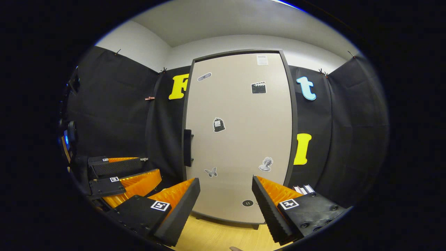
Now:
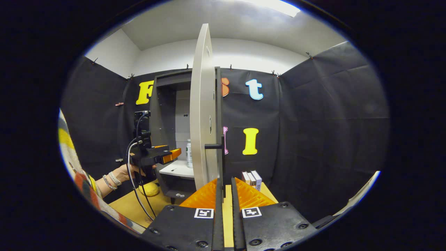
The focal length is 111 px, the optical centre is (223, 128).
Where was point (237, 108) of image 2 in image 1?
hidden
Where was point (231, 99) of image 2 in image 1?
hidden
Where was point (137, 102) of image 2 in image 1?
[170, 97]
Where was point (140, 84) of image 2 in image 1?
[174, 78]
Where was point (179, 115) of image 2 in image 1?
hidden
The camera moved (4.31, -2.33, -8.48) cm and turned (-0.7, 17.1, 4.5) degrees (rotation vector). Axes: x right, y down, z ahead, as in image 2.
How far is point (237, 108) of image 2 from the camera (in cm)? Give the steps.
Same point in image 1: hidden, so can't triangulate
Depth ≈ 107.2 cm
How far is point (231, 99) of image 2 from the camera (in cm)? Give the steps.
Same point in image 1: hidden, so can't triangulate
Depth ≈ 106.9 cm
